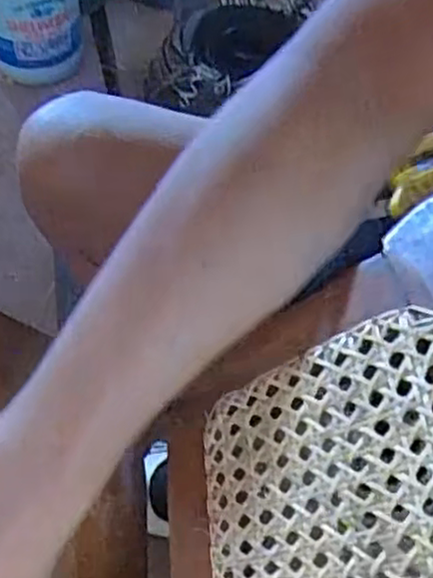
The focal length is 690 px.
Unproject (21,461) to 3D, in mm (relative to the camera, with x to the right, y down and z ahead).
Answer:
(-79, 70, 273)

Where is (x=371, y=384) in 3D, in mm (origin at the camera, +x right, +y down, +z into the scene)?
(88, 56, 400)

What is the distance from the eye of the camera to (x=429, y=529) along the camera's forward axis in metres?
0.347

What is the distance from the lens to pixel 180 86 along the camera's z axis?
98.8cm

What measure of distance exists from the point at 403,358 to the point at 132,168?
8.57 inches

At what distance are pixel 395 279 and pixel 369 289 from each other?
0.67 inches

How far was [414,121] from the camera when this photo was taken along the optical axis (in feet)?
0.925

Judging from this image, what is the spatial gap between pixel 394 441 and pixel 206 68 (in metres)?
0.750

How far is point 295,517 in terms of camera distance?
15.59 inches

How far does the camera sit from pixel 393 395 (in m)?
0.388

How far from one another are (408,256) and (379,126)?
0.157 meters

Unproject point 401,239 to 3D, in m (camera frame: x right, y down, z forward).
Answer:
(0.113, -0.030, 0.435)

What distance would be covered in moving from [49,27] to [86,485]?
96.5 cm

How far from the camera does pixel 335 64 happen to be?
0.268 metres

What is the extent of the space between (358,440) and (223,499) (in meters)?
0.097

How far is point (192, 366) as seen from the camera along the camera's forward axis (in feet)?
0.976

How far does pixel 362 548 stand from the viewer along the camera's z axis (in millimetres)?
365

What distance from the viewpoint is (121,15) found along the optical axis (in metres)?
1.249
